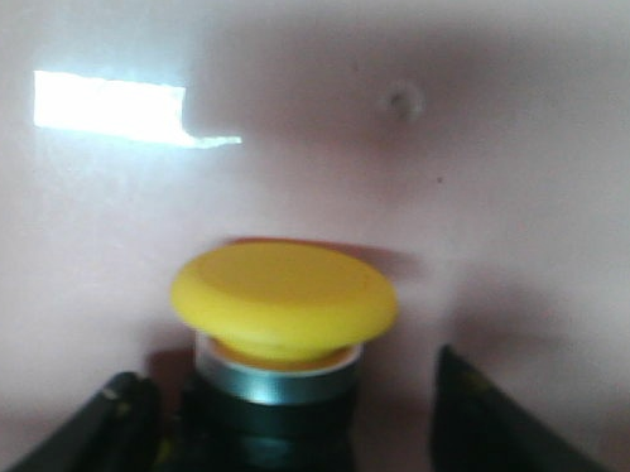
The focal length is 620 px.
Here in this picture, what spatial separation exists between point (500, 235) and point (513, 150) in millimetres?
18

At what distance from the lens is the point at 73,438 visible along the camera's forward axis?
3.38 inches

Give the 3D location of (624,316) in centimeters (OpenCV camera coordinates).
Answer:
(6.7, 1.7, 14.0)

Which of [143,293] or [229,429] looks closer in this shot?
[229,429]

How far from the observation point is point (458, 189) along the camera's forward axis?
0.13 meters

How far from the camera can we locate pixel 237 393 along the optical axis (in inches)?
3.95

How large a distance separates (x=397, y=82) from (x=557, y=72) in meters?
0.03

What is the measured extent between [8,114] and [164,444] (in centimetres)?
7.4

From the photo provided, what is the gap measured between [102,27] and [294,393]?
0.258 ft

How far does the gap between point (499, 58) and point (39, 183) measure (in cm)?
9.6

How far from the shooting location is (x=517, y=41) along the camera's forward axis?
127mm

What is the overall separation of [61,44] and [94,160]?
23mm

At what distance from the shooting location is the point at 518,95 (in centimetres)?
12.9

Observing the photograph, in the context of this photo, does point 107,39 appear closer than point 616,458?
Yes

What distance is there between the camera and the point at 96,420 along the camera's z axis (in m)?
0.09

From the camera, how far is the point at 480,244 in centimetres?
13.4

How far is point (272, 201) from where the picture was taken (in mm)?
129

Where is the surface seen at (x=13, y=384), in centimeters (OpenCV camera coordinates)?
(-6.6, 3.2, 13.3)

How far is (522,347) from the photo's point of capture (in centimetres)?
13.9

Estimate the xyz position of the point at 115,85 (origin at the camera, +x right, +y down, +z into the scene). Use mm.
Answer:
(-39, -30, 122)
